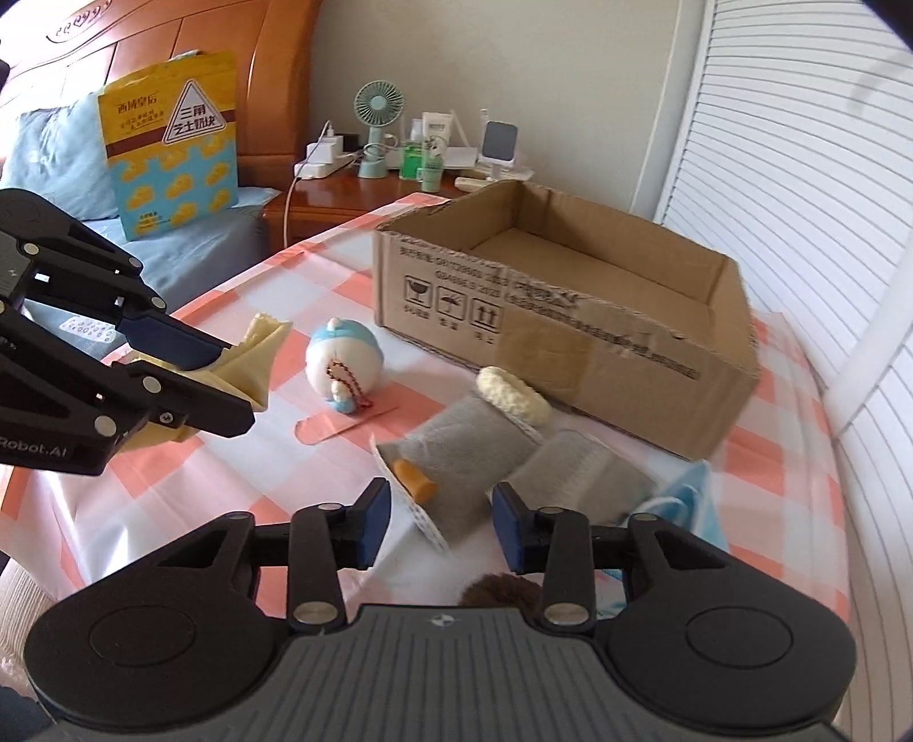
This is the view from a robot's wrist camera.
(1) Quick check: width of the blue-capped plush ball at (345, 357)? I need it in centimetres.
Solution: 4.9 centimetres.
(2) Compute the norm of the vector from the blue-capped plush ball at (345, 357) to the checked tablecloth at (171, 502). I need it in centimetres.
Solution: 12.2 centimetres.
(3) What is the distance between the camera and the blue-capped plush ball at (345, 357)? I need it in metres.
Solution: 0.220 metres.
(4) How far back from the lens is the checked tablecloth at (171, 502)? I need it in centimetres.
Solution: 18.0 centimetres.
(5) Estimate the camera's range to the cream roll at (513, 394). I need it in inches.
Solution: 9.0 inches.
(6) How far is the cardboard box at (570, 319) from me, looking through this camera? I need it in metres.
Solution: 0.219 metres.
